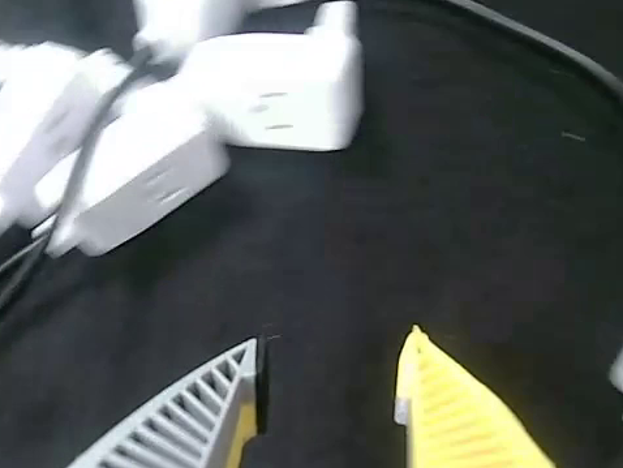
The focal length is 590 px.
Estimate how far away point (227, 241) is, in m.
0.192
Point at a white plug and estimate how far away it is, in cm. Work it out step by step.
Position in the image: (282, 90)
Edge pixels: (196, 95), (360, 72)
Size in the image = √((360 - 196)² + (95 - 72)²) = 166 px
Real size ≈ 5.3 cm
Depth = focal length × real size / size in the image = 590 × 5.3 / 166 = 18.8 cm
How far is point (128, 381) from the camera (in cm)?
18.0
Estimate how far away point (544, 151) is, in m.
0.188
